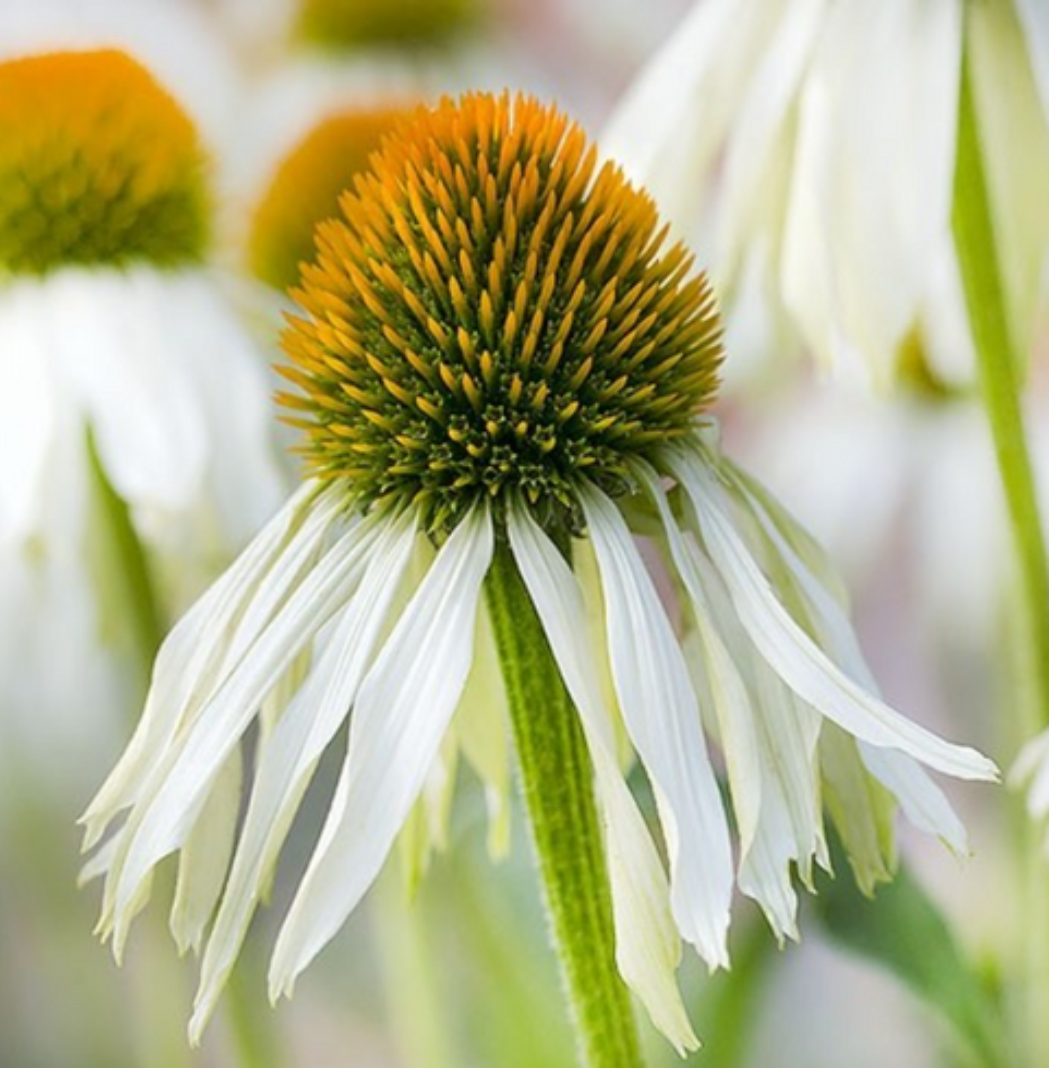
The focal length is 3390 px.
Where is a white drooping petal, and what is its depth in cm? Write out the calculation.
Pixel: (613, 794)
Edges: (522, 511), (683, 1051)
Size in pixels = √((683 - 522)² + (1051 - 511)²) = 563 px
Real size ≈ 4.2 cm
Distance from the camera = focal length · real size / size in pixels = 3390 · 4.2 / 563 = 25.3 cm
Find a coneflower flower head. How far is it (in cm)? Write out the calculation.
Pixel: (537, 463)
Edges: (485, 96), (681, 1045)
Size in pixels = √((681 - 485)² + (1045 - 96)²) = 969 px
Real size ≈ 7.8 cm
Distance from the camera = focal length · real size / size in pixels = 3390 · 7.8 / 969 = 27.3 cm
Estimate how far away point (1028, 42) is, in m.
0.324
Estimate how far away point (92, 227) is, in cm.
39.1
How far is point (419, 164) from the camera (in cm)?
28.5
